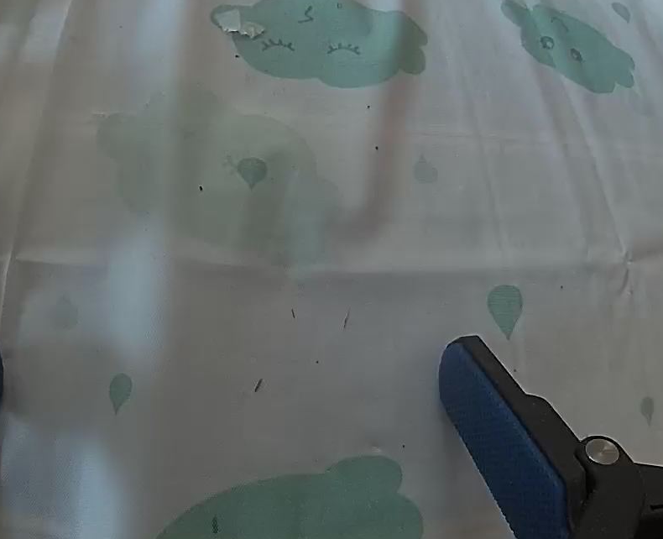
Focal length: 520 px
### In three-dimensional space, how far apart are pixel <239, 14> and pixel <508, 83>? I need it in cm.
around 9.5 cm

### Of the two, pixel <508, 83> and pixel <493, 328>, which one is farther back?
pixel <508, 83>

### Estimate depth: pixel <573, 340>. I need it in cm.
around 13.4 cm

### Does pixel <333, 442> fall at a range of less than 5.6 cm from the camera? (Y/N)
N

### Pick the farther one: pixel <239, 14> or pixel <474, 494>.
pixel <239, 14>

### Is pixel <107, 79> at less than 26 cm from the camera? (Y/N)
Y

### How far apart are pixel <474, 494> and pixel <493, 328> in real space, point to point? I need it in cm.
around 4.2 cm

